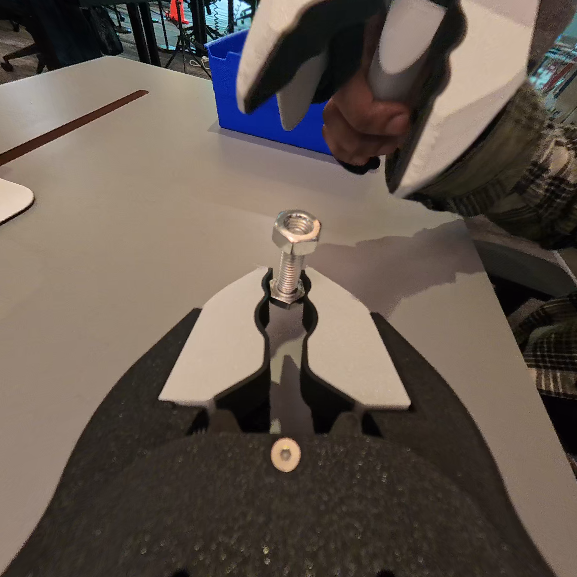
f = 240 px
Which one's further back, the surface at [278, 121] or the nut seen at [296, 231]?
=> the surface at [278, 121]
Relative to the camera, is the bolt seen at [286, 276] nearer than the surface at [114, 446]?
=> no
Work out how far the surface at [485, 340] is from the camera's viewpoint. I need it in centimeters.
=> 23.4 centimeters
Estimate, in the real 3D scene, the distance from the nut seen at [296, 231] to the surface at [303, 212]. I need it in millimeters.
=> 8 millimeters
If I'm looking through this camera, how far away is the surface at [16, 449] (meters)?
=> 0.136 meters
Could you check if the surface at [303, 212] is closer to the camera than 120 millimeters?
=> yes
